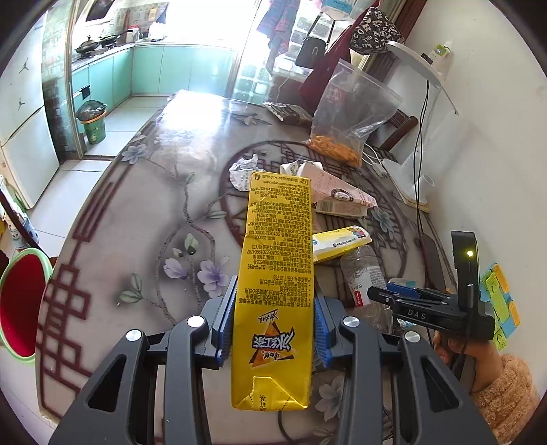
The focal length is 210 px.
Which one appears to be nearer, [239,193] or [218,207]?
[218,207]

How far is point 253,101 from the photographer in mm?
1065

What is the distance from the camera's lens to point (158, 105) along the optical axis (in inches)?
72.32

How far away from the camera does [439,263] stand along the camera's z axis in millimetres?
422

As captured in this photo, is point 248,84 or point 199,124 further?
point 248,84

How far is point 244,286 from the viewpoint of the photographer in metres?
0.094

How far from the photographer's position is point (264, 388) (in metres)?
0.075

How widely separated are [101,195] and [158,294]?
20.8cm

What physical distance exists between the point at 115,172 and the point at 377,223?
556mm

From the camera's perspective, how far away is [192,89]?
201.1 cm

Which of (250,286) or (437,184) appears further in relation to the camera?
(437,184)

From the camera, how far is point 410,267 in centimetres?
39.3

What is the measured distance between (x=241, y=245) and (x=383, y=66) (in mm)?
1197

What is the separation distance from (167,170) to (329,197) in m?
0.293

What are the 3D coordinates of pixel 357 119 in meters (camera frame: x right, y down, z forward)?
(0.221, -0.295, 0.469)

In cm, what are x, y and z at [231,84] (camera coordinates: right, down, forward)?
(-23.7, -81.2, 94.2)

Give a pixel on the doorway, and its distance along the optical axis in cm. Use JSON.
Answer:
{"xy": [235, 74], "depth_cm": 89.8}

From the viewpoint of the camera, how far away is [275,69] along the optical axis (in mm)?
887
